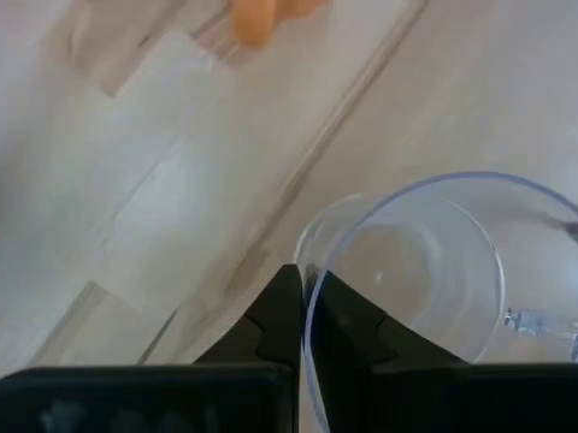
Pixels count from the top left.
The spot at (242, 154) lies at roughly 8.0 inches from the camera.
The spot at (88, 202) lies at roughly 7.6 inches from the camera.
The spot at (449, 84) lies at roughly 8.5 inches from the camera.
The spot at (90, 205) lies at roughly 7.6 inches from the camera.
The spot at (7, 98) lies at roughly 7.3 inches from the camera.
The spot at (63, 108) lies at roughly 7.5 inches from the camera.
